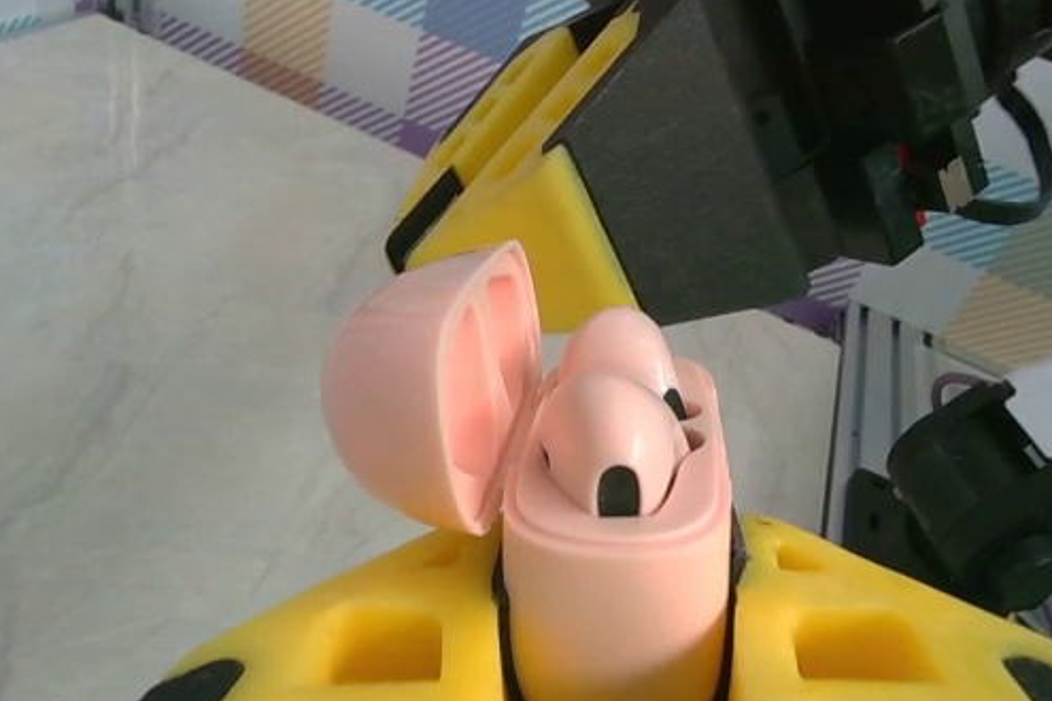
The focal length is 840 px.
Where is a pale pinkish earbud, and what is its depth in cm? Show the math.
Location: (611, 438)
Edge pixels: (538, 410), (672, 477)
Apparent size = √((672 - 538)² + (477 - 410)²) = 150 px
Real size ≈ 1.3 cm
Distance = focal length · real size / apparent size = 840 · 1.3 / 150 = 7.3 cm
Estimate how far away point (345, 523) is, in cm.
41.3
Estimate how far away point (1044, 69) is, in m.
0.61
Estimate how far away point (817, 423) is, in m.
0.59
